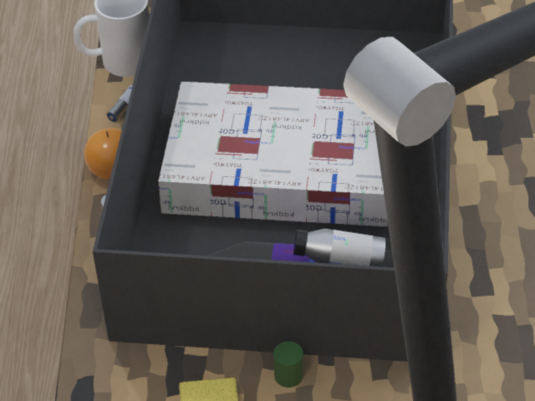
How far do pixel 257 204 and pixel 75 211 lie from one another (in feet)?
3.07

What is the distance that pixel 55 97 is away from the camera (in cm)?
288.7

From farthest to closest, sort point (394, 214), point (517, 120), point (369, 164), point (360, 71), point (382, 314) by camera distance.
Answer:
point (517, 120)
point (369, 164)
point (382, 314)
point (394, 214)
point (360, 71)

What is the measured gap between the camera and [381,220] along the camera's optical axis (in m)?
1.80

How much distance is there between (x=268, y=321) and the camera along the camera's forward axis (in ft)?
5.43

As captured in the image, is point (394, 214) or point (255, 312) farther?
point (255, 312)

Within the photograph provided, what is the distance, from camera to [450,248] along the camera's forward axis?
1.80 meters

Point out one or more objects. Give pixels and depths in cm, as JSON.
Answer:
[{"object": "box", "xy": [272, 155], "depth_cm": 182.7}, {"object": "cylinder", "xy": [288, 364], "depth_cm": 163.4}]

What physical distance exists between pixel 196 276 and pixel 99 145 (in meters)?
0.33

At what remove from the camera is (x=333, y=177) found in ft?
5.89

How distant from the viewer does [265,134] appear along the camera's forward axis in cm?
185.6

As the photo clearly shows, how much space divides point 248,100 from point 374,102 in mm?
929

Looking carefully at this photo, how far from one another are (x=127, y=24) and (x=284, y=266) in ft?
1.79

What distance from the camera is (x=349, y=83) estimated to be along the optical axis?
1004 millimetres

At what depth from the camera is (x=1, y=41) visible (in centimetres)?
300.8

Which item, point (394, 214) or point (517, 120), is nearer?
point (394, 214)

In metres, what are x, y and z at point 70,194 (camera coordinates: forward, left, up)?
(2.705, 0.378, 0.012)

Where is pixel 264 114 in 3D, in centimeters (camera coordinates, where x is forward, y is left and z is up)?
(188.5, 0.4, 11.5)
